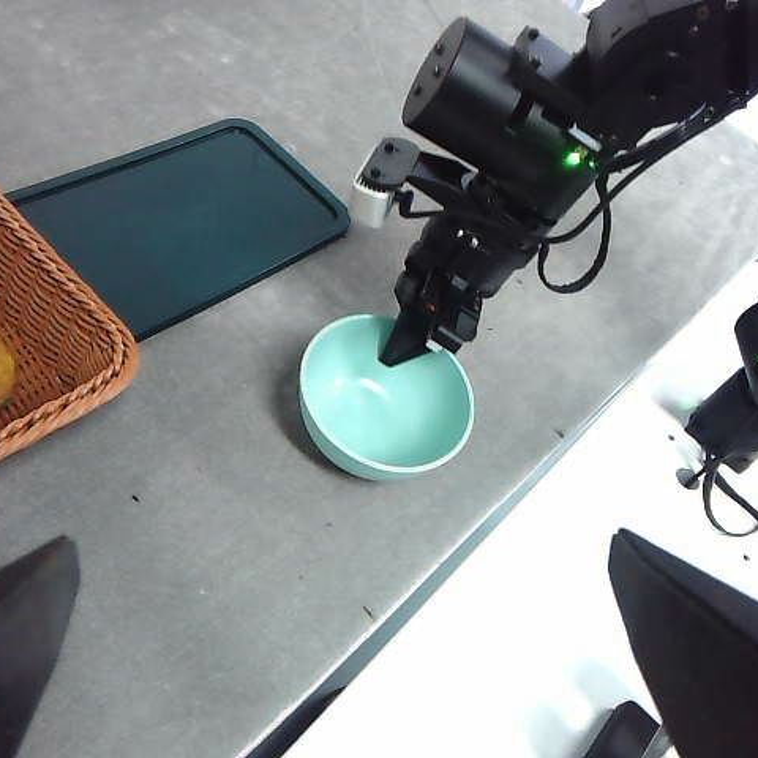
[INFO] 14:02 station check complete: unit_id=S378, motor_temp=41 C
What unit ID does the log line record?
The log line records the unit ID S378.
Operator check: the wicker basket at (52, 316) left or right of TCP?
left
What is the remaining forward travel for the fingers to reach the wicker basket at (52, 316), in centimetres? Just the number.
33
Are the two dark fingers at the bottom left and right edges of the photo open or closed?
Open
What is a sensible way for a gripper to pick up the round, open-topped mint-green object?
Pinch it gently by the rim
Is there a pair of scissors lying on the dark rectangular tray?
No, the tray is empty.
